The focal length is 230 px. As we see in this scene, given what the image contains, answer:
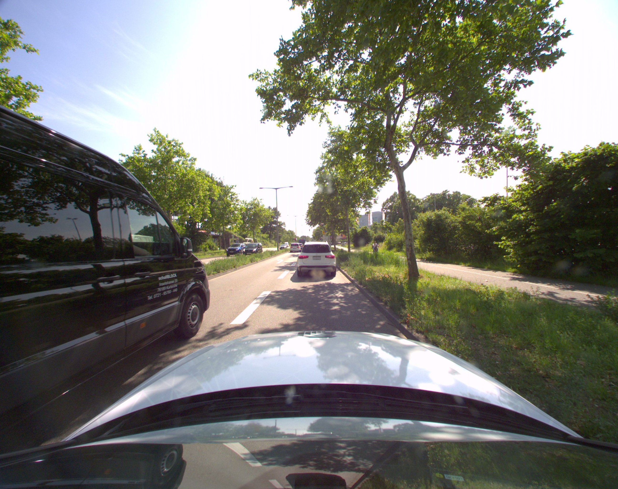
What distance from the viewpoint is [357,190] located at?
12748 mm

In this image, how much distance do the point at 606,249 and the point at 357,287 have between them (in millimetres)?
9102

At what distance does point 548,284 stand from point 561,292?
1510 mm

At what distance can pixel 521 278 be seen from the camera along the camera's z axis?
9099 mm

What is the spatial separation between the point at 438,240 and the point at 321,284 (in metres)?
14.3

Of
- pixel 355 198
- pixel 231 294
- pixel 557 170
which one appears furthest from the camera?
pixel 355 198

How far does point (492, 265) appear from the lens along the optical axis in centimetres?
1256

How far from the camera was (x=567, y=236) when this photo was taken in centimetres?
816

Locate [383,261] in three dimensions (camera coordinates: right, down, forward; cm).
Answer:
(441, 113, 1453)

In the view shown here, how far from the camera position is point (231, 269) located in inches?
515

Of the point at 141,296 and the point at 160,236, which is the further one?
the point at 160,236

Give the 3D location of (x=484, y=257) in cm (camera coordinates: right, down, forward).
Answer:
(1082, 88, 1462)

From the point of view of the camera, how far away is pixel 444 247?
60.6 ft

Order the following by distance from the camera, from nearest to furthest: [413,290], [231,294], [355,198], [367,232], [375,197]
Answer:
[413,290]
[231,294]
[355,198]
[375,197]
[367,232]

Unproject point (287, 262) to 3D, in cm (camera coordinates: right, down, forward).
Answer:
(-216, 159, 1932)

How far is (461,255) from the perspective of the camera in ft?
53.7

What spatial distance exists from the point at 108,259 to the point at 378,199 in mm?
25428

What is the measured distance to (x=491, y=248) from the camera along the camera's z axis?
14817 mm

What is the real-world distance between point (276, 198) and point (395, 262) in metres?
26.8

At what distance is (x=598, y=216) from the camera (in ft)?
27.0

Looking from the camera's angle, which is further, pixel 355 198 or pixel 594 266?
pixel 355 198

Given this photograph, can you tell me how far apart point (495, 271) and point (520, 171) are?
4.76 meters

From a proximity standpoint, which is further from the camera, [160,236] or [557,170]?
[557,170]
